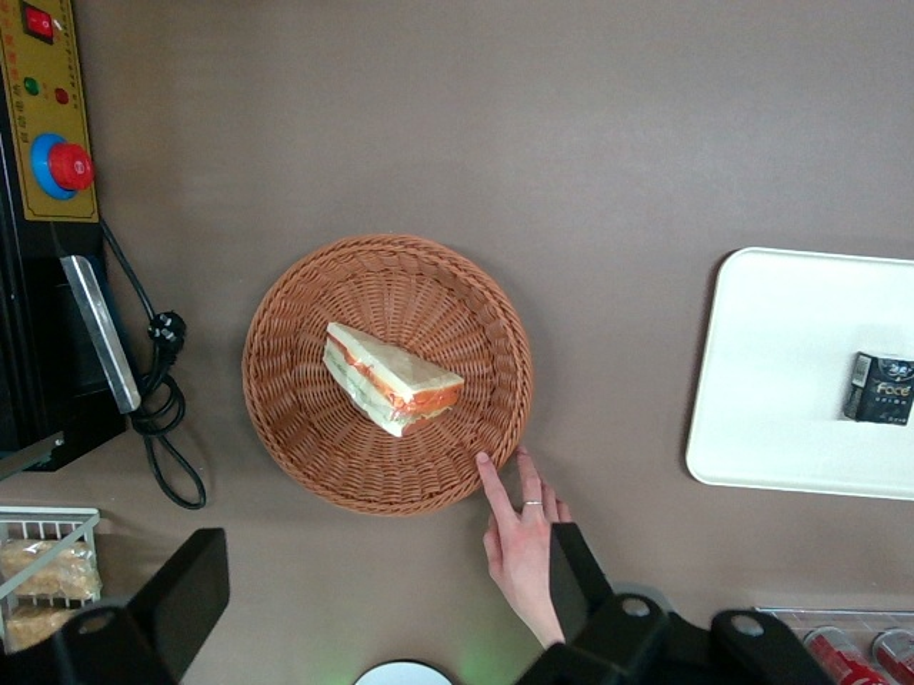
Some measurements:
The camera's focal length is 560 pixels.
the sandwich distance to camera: 19.8 inches.
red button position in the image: x=57, y=159
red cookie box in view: No.
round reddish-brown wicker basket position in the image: x=287, y=414
